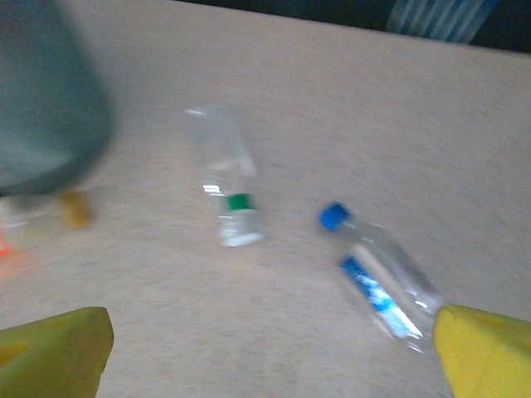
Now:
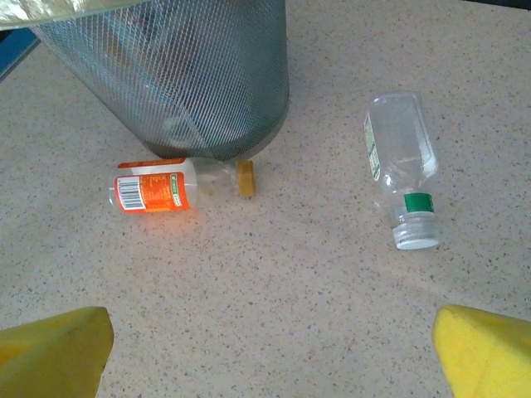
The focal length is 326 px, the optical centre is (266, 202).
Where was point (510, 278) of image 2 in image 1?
[325, 250]
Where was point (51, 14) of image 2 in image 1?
out of view
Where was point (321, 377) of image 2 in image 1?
[177, 385]
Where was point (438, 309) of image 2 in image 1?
[273, 292]
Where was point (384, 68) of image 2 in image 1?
[206, 80]
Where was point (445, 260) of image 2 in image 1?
[274, 248]
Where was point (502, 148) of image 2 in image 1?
[310, 141]
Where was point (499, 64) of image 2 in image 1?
[301, 69]
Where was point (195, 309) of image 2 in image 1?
hidden
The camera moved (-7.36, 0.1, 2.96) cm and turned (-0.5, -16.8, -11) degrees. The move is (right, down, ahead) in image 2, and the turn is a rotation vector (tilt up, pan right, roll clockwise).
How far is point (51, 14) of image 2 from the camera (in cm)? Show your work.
Match in image 1: out of view, so can't triangulate
Depth ≈ 19.7 cm
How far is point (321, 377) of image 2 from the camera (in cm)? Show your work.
Match in image 1: (177, 385)
Lens distortion: small
With the camera's turn undone = (177, 385) rotated by (0.5, 16.8, 11) degrees = (243, 362)
Disparity in x = 243 − 321 = -78 px
Pixels from centre = 243 − 266 = -23 px
Depth = (focal length × move right − pixels from centre × move ahead) ÷ disparity = (326 × (-7.36) − (-23) × 2.96) ÷ (-78) = (-2399.36 − (-68.08)) ÷ (-78) = -2331.28 ÷ (-78) = 29.9 cm
